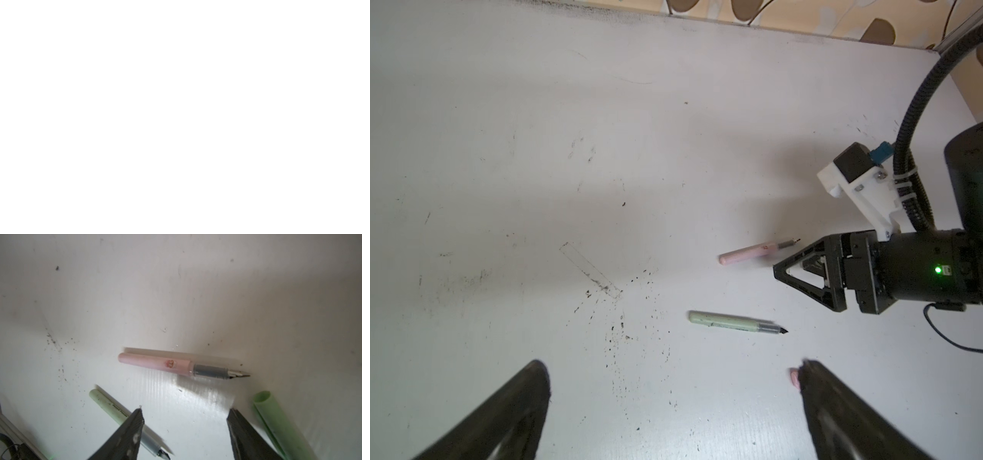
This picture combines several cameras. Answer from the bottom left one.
left-right and up-down from the gripper axis to the pink pen at pixel (x=156, y=363)	1 inch left, 1 inch up.
fingertips → the green pen at pixel (x=109, y=405)	4 inches.
lateral move to align with the green cap at pixel (x=274, y=420)	2 inches right.
